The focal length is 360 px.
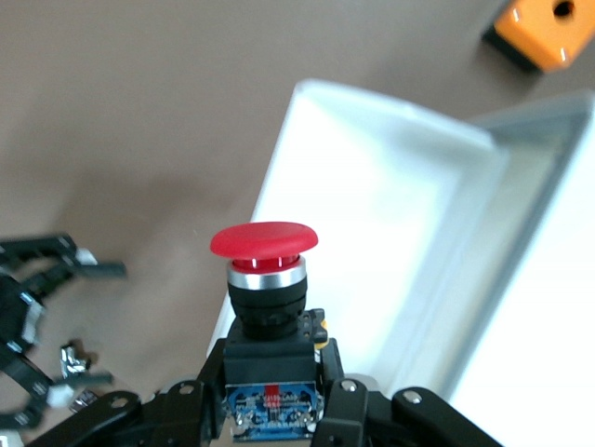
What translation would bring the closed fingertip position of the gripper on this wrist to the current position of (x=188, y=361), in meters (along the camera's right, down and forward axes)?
(-0.148, 0.135, 0.347)

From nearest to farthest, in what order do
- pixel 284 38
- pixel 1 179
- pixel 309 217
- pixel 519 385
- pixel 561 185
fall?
pixel 561 185, pixel 519 385, pixel 309 217, pixel 284 38, pixel 1 179

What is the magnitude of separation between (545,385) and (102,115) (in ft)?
1.692

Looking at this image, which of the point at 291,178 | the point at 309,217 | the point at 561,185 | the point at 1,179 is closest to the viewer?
the point at 561,185

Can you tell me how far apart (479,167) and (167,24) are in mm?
378

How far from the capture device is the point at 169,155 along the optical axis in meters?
0.450

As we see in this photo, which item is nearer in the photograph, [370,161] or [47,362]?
[370,161]

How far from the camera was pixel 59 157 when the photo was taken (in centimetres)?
45.5

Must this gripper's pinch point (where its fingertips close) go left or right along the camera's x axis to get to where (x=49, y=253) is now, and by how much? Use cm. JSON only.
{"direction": "left", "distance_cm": 26.1}

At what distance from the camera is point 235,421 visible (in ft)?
0.426

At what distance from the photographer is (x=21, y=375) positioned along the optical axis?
0.353 meters

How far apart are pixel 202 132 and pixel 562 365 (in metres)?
0.415

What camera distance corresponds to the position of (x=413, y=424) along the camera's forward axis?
99mm

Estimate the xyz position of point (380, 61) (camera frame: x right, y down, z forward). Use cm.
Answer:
(9.5, -19.2, 42.1)

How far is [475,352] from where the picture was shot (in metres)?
0.235

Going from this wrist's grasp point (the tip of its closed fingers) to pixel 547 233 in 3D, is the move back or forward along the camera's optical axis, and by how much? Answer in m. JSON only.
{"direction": "forward", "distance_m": 0.054}

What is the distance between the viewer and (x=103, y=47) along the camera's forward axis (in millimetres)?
425

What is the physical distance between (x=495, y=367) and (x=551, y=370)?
0.037 m

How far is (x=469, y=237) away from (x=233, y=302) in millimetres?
252

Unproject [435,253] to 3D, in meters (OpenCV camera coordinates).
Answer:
(0.132, 0.028, 0.350)

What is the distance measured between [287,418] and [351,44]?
40.8 cm

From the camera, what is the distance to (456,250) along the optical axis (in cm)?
32.5

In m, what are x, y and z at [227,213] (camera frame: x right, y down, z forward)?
(-0.093, -0.014, 0.462)

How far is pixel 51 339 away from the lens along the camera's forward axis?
510mm

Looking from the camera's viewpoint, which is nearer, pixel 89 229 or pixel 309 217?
pixel 309 217

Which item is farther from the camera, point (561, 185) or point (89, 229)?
point (89, 229)

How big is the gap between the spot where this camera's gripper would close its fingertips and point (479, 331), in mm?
152
